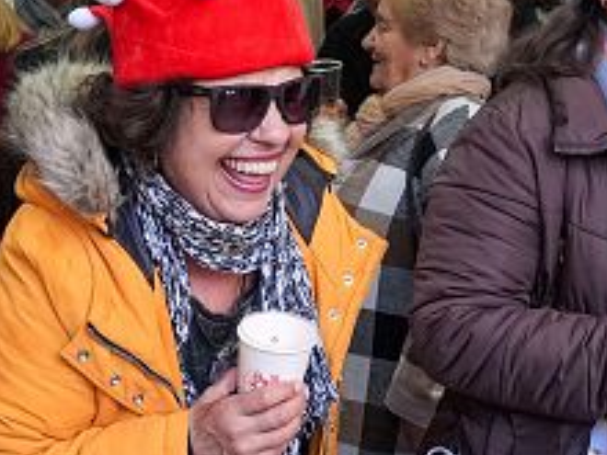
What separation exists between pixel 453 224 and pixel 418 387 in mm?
702

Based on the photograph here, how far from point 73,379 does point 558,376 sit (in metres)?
0.55

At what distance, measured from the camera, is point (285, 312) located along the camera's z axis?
5.40ft

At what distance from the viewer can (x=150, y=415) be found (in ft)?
5.23

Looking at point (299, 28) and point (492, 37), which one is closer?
point (299, 28)

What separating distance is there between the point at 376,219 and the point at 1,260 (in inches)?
37.3

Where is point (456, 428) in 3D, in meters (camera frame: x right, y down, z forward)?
(0.18, 0.24, 1.68)

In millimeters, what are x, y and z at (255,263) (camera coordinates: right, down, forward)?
(-60, 44, 1731)

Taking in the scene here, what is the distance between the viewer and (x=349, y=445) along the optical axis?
2.50 m

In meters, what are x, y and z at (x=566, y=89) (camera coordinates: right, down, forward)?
(0.32, -0.17, 1.68)

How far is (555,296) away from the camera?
5.46 feet

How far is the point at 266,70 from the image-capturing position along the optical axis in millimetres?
1648

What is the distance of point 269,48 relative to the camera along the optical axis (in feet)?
5.35

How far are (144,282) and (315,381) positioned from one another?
276 mm

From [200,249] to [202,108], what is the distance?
17 centimetres

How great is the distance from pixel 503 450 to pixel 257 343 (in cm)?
35

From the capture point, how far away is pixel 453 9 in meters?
2.67

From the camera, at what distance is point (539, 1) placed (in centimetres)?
399

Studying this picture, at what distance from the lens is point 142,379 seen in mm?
1592

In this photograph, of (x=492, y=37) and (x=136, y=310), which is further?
(x=492, y=37)

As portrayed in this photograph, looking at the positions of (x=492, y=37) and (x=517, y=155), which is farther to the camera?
(x=492, y=37)
